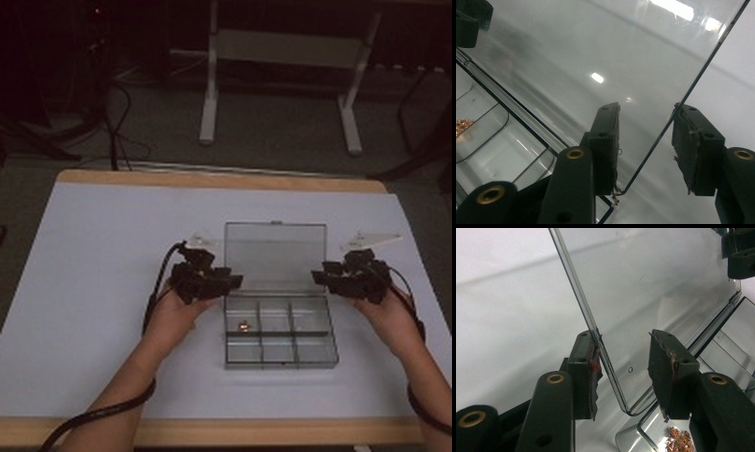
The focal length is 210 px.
Relative to the camera, the lid seen at (615, 54) sits at a depth of 215 millimetres.
In the comparison between the spot at pixel (656, 174) and the spot at pixel (526, 211), the closer to the camera is the spot at pixel (526, 211).
Seen from the camera, the spot at pixel (695, 128) lies at a depth of 79 millimetres.
distance from the lid seen at (615, 54) to the spot at pixel (554, 7) is roughly 110 millimetres
